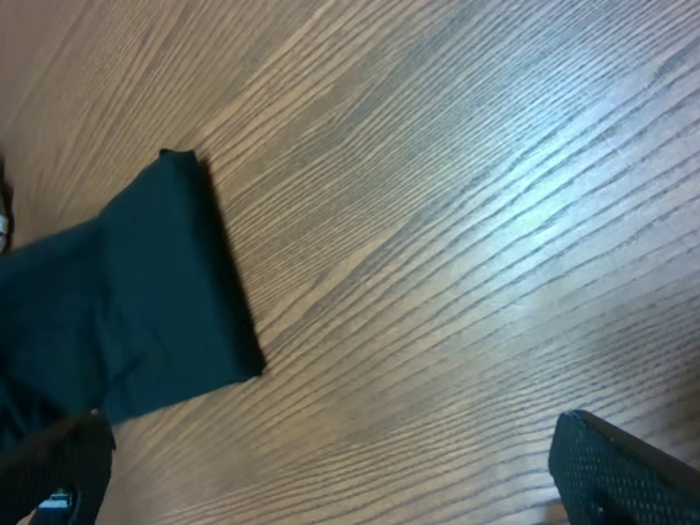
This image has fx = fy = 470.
From the viewpoint of this shot, is point (406,127) under 70 cm away? (yes/no) yes
From the viewpoint of this shot, is point (269,162) under 20 cm away? (yes/no) no
From the viewpoint of this shot, is point (309,301) under 10 cm away? (yes/no) no
From the viewpoint of this shot, is point (340,188) under 20 cm away? (yes/no) no
From the viewpoint of this shot, is point (79,228) under 20 cm away? (yes/no) no
From the viewpoint of this shot, is point (117,337) under 30 cm away? (yes/no) no
What's the camera depth reading for point (245,153) (cm)? 37.6 cm
